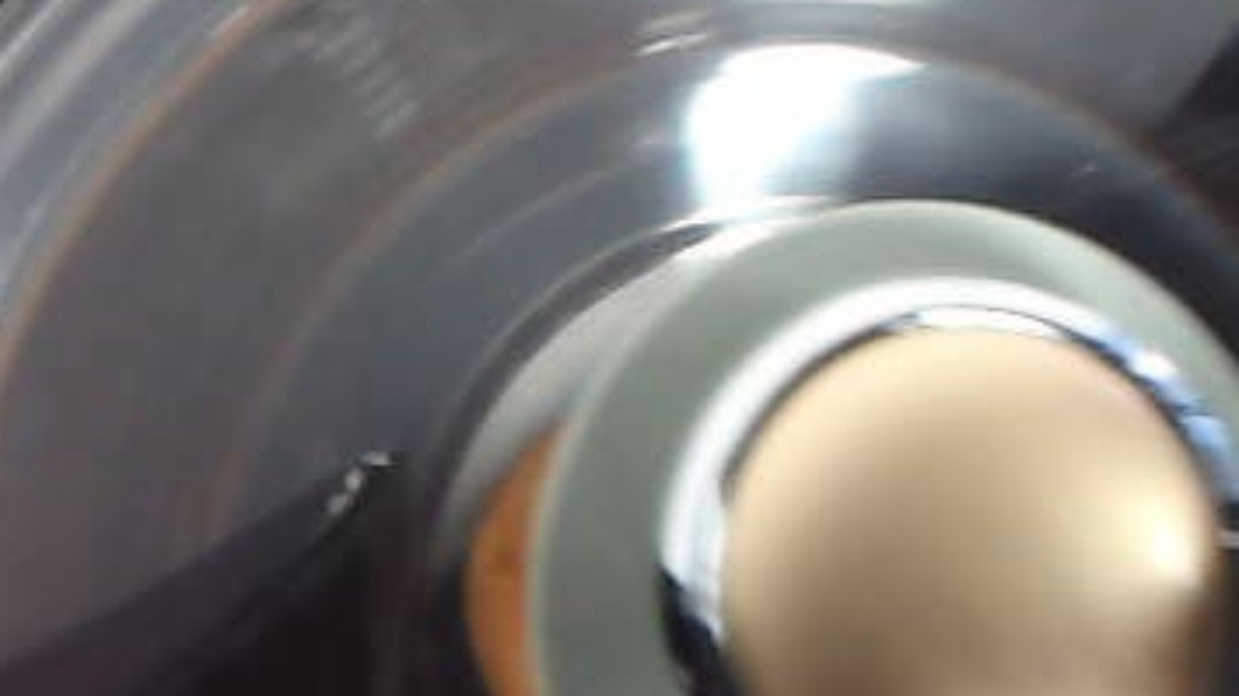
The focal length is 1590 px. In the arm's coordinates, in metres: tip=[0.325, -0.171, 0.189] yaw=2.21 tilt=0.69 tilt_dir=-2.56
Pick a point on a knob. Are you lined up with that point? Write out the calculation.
Knob: at (967, 585)
Going straight down, the gripper lands at: (844, 494)
Gap right in the image ≈ 0.008 m
Gap up in the image ≈ -0.009 m
Image right, in the arm's axes = (cos(yaw), sin(yaw)) = (cos(2.21), sin(2.21)) = (-0.597, 0.803)
Image up, in the arm's axes = (-sin(yaw), cos(yaw)) = (-0.803, -0.597)
Move = gap right × image right + gap up × image up = 0.008 × (-0.597, 0.803) + (-0.009) × (-0.803, -0.597) = (0.002, 0.012) m
Goal = tip + move = (0.325, -0.171) + (0.002, 0.012) = (0.327, -0.159) m
Length of the move = √(0.002² + 0.012²) = 0.012 m
Lined up (within 0.02 m)? 0.012 < 0.02, so yes
